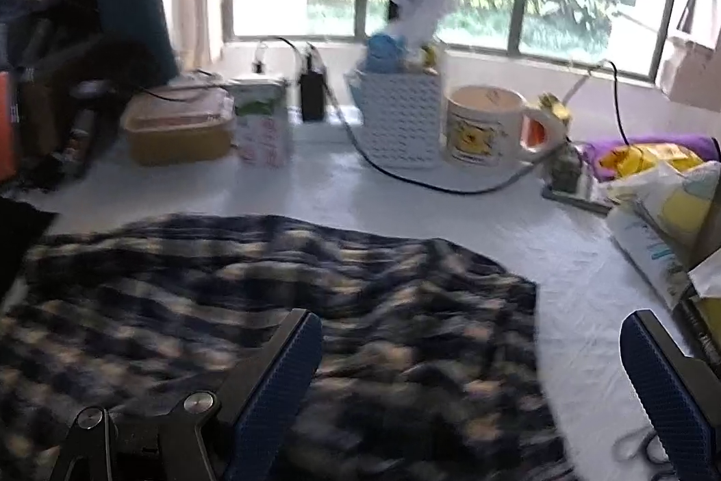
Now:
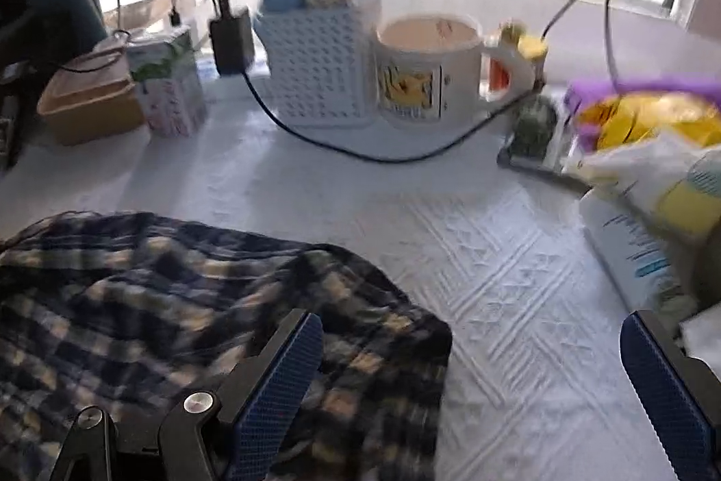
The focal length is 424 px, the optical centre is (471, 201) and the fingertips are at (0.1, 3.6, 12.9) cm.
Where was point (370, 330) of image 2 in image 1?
[488, 287]
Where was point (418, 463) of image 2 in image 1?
[530, 375]
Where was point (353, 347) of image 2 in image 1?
[479, 297]
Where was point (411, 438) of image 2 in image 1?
[522, 358]
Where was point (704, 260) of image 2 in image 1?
[697, 250]
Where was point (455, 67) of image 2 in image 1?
[509, 125]
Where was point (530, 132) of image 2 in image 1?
[568, 171]
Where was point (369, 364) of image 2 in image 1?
[494, 304]
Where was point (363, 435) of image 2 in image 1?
[495, 352]
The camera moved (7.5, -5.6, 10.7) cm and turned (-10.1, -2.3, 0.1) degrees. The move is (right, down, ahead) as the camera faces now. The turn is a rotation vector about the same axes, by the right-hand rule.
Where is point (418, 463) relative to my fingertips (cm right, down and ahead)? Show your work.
In image 1: (530, 375)
Lens distortion: too large to triangulate
Depth by eye ≈ 16.8 cm
Right of the camera ≈ -2.4 cm
Down from the camera ≈ 12.2 cm
From the fingertips = (right, down, depth) - fingertips = (-2.4, 12.2, 16.8) - (0.1, 3.6, 12.9) = (-2.5, 8.6, 3.9) cm
Between the fingers? no
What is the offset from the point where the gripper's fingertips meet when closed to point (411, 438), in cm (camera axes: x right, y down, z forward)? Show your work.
In image 1: (522, 358)
Lens distortion: too large to triangulate
Depth by eye ≈ 17.5 cm
Right of the camera ≈ -2.8 cm
Down from the camera ≈ 11.1 cm
From the fingertips = (right, down, depth) - fingertips = (-2.8, 11.1, 17.5) - (0.1, 3.6, 12.9) = (-2.9, 7.5, 4.6) cm
Between the fingers? no
